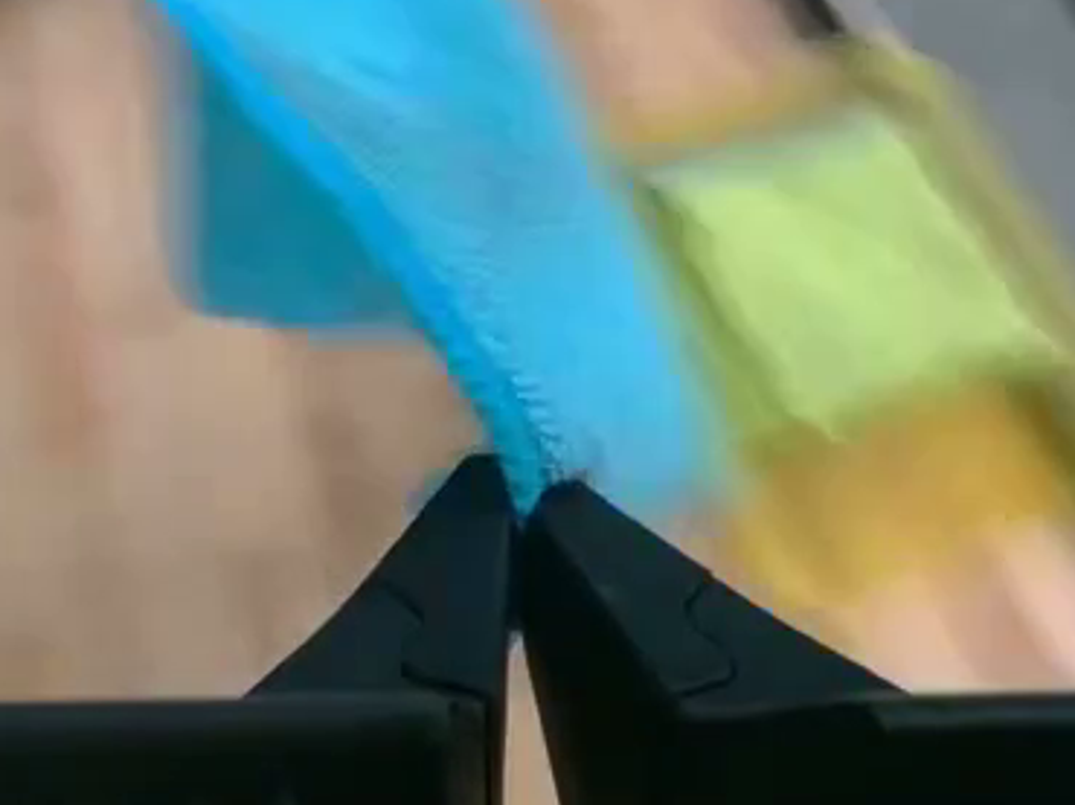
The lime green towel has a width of 0.14 metres.
